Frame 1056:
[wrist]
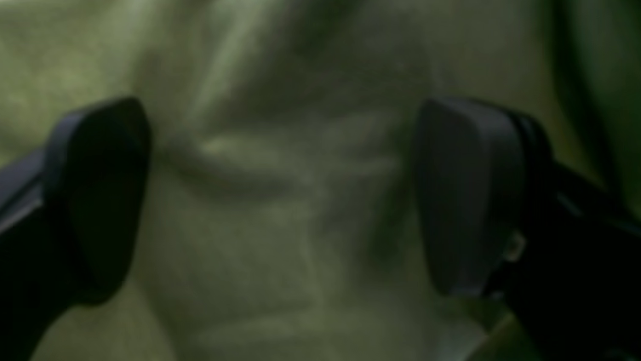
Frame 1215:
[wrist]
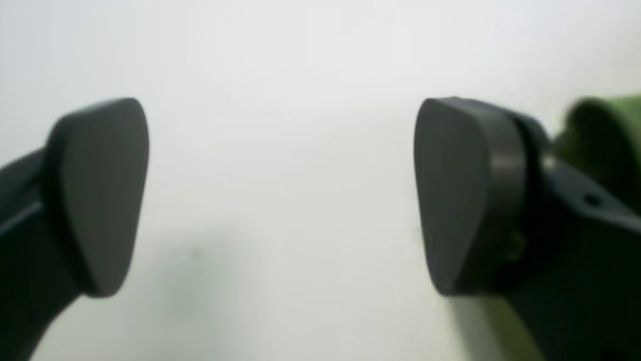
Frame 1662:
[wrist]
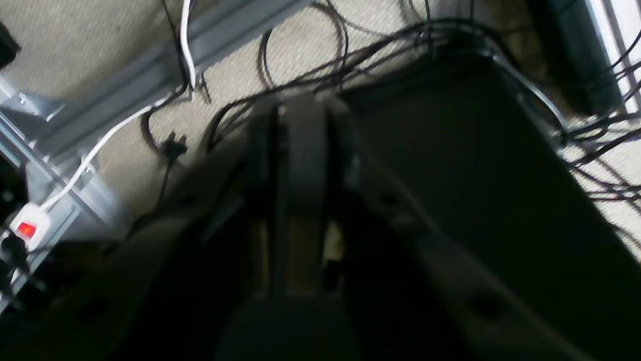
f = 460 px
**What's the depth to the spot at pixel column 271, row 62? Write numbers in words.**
Five hundred eighty-three millimetres.

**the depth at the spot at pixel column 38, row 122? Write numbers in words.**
Six hundred thirty-two millimetres.

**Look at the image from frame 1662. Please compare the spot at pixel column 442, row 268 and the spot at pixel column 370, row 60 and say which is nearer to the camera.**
The spot at pixel column 442, row 268.

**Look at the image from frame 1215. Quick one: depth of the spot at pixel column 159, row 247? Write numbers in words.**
Two hundred twenty-one millimetres.

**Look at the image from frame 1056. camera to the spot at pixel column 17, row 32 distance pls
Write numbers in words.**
One hundred one millimetres.

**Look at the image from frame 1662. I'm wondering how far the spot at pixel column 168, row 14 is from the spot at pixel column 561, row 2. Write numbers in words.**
Four hundred twenty-nine millimetres.

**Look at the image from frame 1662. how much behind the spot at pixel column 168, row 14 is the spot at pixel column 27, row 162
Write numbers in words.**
Eighty-six millimetres.

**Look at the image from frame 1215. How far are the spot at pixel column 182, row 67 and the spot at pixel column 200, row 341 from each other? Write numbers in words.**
One hundred thirty-seven millimetres.

